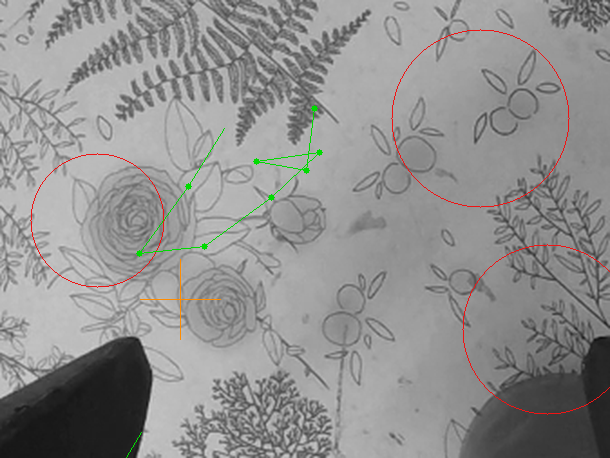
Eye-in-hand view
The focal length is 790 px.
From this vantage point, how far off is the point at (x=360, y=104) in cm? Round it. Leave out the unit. 26
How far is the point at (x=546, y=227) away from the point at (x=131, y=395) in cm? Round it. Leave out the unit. 15
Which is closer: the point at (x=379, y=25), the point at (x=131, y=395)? point at (x=131, y=395)
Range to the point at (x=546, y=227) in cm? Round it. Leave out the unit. 24
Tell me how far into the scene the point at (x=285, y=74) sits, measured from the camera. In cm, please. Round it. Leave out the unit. 26
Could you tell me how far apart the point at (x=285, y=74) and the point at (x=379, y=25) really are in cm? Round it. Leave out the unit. 3
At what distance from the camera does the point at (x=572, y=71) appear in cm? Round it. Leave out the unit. 24
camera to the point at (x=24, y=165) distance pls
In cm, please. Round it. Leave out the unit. 29
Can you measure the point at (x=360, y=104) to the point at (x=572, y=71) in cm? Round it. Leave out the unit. 7
